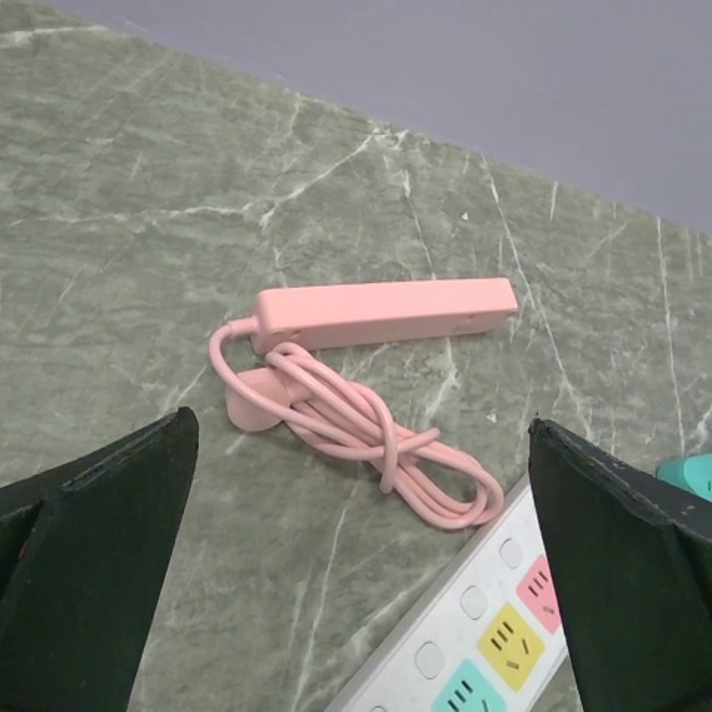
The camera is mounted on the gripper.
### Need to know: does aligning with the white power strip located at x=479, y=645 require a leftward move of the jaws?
no

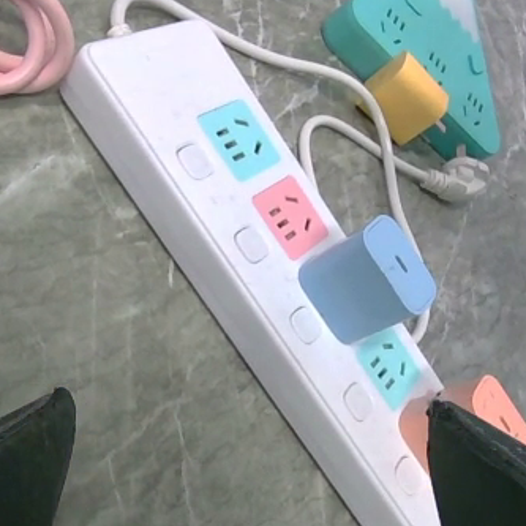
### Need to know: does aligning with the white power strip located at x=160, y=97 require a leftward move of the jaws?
yes

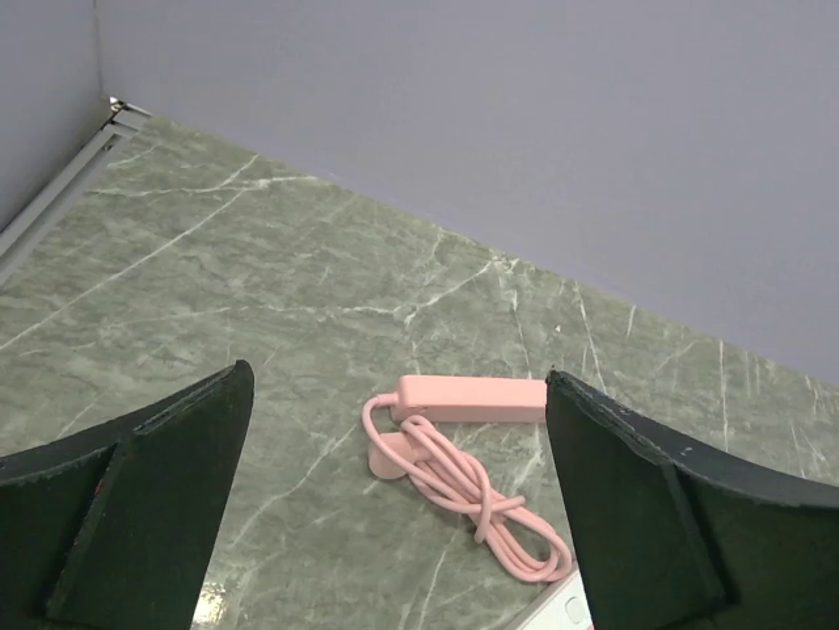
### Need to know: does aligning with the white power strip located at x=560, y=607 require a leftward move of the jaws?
no

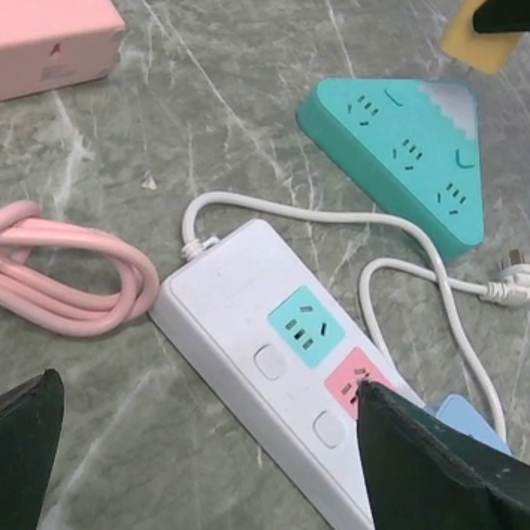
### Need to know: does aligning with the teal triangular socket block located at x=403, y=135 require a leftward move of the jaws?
no

